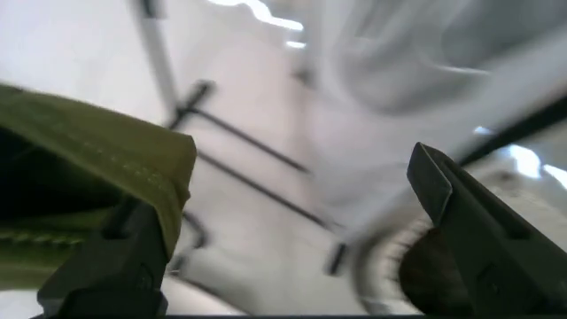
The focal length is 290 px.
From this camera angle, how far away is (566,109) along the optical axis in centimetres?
36.7

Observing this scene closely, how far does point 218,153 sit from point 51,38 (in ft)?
2.603

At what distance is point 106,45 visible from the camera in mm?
1122

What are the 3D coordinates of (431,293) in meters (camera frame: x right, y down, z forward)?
(0.493, 0.445, 0.932)

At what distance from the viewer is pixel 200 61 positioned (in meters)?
1.185

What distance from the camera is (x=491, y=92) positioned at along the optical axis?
0.783 feet

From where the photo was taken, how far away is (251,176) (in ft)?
3.375

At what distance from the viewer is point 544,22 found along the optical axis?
0.663 feet

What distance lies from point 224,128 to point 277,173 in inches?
10.43

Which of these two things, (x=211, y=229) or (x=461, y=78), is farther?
(x=211, y=229)

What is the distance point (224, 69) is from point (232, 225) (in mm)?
644

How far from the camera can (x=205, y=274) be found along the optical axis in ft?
2.900

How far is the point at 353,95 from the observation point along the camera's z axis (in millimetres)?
484

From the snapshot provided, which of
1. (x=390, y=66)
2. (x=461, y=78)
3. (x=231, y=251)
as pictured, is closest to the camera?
(x=461, y=78)

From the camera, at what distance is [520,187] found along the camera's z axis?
0.626m

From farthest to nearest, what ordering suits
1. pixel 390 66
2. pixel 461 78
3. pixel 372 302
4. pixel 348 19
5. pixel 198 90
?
1. pixel 198 90
2. pixel 372 302
3. pixel 348 19
4. pixel 390 66
5. pixel 461 78

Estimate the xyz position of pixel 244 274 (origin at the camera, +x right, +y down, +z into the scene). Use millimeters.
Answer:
(-121, 365, 902)

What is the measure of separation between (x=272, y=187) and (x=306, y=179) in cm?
12.9

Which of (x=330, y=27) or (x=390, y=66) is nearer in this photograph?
(x=390, y=66)

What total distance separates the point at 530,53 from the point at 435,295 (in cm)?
94.6

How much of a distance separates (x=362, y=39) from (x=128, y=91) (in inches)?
37.80

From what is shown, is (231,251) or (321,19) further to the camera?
(231,251)

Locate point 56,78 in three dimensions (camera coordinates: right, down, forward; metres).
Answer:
(-0.824, -0.293, 1.028)
